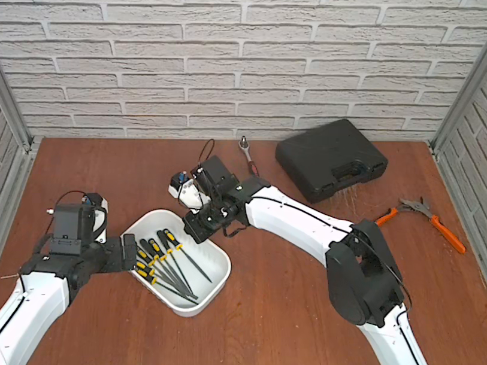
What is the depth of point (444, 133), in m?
1.213
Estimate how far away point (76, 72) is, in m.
1.096
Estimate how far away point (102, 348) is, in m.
0.869
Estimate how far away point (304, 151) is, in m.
1.157
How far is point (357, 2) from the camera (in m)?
0.953
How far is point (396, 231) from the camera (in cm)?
104.7
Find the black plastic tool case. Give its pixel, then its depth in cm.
(322, 162), 113.9 cm
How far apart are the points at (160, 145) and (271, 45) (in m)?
0.412
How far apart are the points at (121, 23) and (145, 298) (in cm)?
62.2
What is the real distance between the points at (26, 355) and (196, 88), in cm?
79.7
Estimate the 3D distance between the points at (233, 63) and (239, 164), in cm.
26.4
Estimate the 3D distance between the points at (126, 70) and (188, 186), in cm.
38.4
